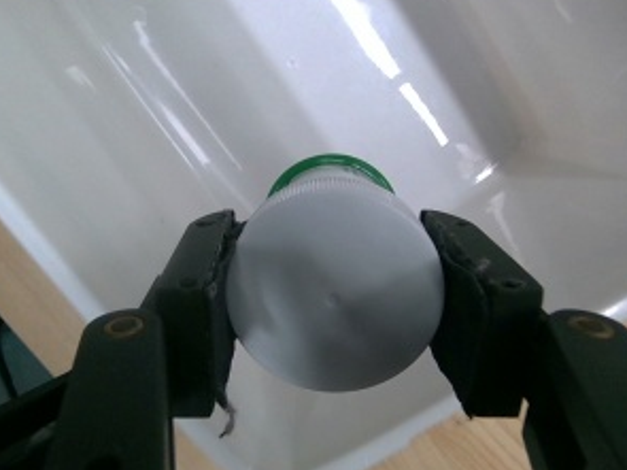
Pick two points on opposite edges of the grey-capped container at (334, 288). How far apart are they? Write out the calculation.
Actual size ≈ 3.9 cm
Opposite edges: (271, 371), (399, 201)
Apparent size = √((399 - 271)² + (371 - 201)²) = 213 px
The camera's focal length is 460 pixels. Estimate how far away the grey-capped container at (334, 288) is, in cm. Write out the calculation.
Distance from the camera = focal length × actual size / apparent size = 460 × 3.9 / 213 = 8.4 cm
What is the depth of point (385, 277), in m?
0.081
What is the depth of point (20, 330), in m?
0.279
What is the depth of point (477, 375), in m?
0.075
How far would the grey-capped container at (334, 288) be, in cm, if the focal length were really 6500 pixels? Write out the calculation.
Distance from the camera = focal length × actual size / apparent size = 6500 × 3.9 / 213 = 119.0 cm
